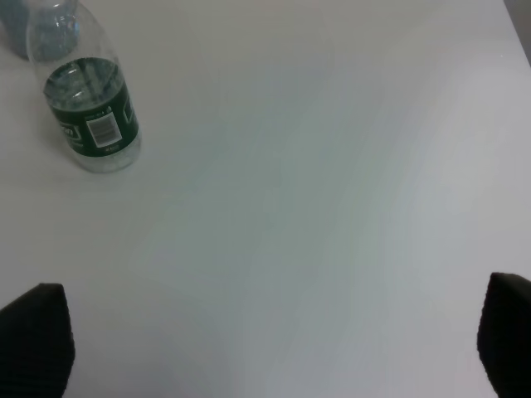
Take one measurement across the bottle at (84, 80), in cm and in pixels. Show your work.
True span ≈ 5.3 cm
Endpoints: (45, 97), (119, 66)
Span in the image = √((119 − 45)² + (97 − 66)²) = 80 px
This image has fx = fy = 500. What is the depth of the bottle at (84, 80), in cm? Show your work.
Distance from the camera = focal length × true span ÷ span in the image = 500 × 5.3 ÷ 80 = 33.1 cm
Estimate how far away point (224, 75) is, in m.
0.47
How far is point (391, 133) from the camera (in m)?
0.43
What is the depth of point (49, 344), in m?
0.11
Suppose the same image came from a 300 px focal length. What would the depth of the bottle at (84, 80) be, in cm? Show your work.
Distance from the camera = focal length × true span ÷ span in the image = 300 × 5.3 ÷ 80 = 19.9 cm
